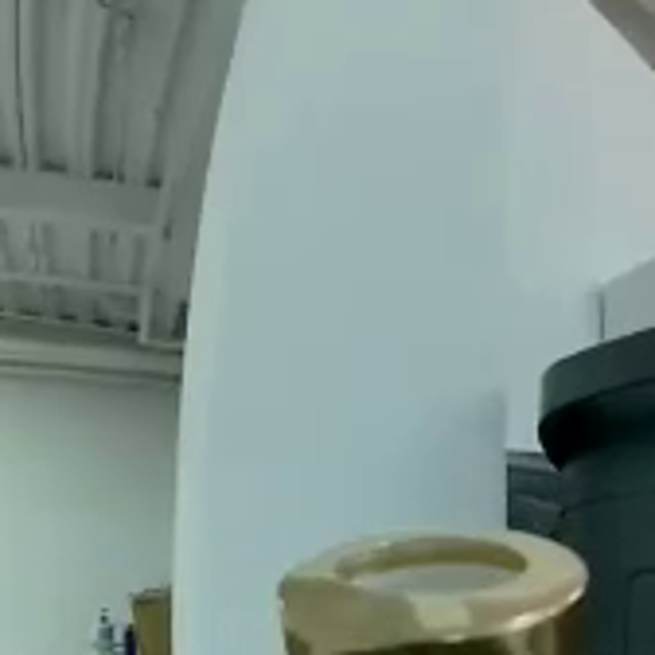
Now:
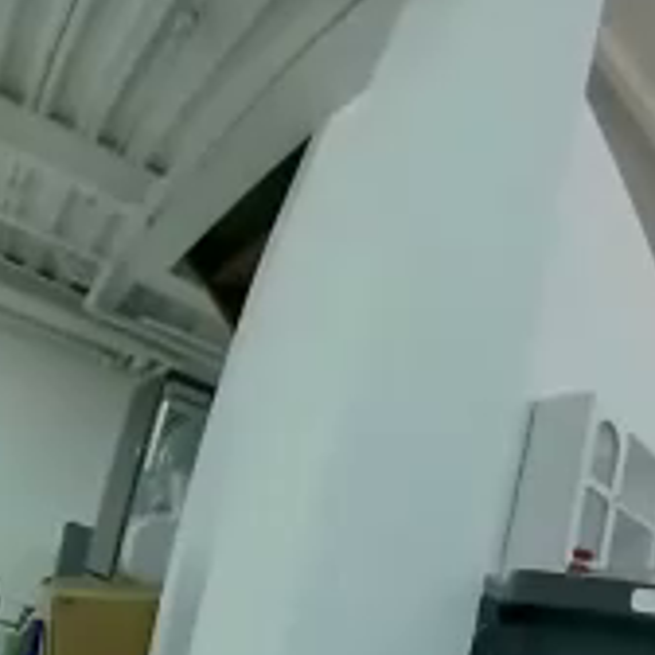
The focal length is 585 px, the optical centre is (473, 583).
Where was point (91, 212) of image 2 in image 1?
[117, 247]
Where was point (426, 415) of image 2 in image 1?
[386, 222]
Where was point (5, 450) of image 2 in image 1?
[106, 496]
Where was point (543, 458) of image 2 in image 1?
hidden
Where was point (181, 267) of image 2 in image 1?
hidden
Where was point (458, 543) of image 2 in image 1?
[471, 372]
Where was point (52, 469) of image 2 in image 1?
[155, 503]
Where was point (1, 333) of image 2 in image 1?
[74, 390]
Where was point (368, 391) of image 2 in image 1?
[295, 205]
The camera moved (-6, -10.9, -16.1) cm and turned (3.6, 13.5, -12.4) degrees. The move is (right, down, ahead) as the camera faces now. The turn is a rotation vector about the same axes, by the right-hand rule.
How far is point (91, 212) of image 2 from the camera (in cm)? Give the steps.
Same point in image 1: (117, 247)
Lens distortion: too large to triangulate
Depth ≈ 207.0 cm
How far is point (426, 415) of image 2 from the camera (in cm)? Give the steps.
Same point in image 1: (386, 222)
Lens distortion: too large to triangulate
Depth ≈ 57.7 cm
